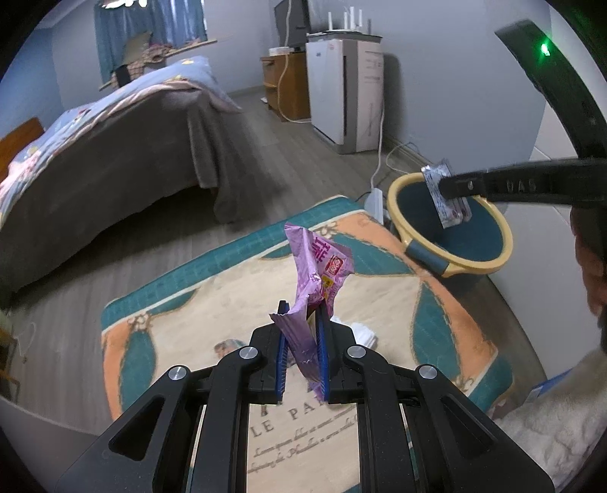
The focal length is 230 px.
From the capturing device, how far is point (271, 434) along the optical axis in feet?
0.63

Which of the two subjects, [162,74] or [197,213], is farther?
[197,213]

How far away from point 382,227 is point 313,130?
1155 millimetres

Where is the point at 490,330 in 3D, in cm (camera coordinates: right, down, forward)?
(49.1, 21.1, 44.2)

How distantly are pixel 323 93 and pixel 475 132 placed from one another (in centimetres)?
72.8

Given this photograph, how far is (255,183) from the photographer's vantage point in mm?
923

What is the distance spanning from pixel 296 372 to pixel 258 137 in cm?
134.3

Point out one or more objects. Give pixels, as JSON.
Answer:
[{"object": "crumpled pink-purple snack wrapper", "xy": [317, 273]}]

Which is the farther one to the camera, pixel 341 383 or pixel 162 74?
pixel 162 74

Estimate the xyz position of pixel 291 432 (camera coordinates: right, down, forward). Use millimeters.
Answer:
(-14, 195, 194)

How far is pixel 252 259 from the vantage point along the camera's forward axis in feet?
1.13

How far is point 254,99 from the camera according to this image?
2.12 meters

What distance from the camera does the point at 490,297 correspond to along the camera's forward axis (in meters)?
0.50

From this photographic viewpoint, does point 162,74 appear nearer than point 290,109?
Yes

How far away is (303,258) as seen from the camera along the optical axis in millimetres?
140

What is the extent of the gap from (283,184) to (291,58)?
3.170 ft

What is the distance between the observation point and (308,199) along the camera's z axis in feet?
2.71

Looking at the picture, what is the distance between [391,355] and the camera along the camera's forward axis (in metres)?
0.24
